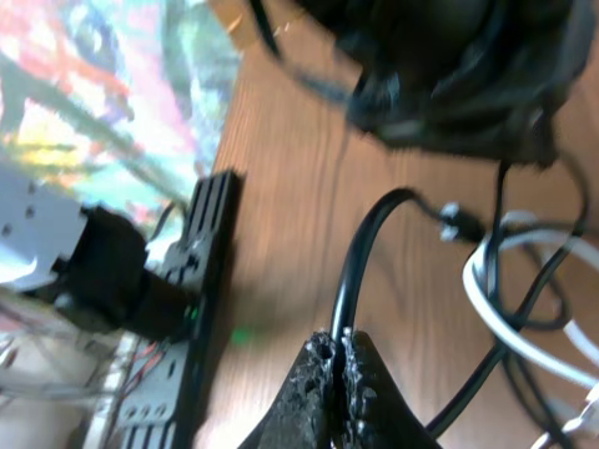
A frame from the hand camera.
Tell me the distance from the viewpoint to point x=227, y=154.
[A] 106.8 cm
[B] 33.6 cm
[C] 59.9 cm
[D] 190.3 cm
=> C
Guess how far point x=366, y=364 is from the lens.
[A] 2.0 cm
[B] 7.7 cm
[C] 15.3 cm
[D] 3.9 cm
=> B
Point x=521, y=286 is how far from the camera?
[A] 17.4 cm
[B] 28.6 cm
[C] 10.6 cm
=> B
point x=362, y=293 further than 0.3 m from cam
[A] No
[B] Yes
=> B
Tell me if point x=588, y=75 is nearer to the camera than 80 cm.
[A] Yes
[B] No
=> A
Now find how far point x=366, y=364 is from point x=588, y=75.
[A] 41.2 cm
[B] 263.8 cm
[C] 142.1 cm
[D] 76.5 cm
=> A
